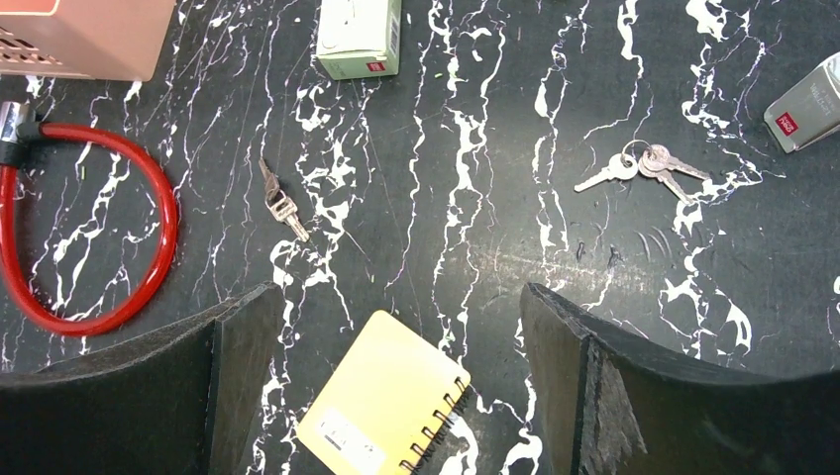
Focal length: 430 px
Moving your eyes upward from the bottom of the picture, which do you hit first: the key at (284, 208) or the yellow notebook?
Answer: The yellow notebook
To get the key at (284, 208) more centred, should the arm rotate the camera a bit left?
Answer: Yes
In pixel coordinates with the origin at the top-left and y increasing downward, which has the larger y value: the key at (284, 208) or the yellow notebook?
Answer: The yellow notebook
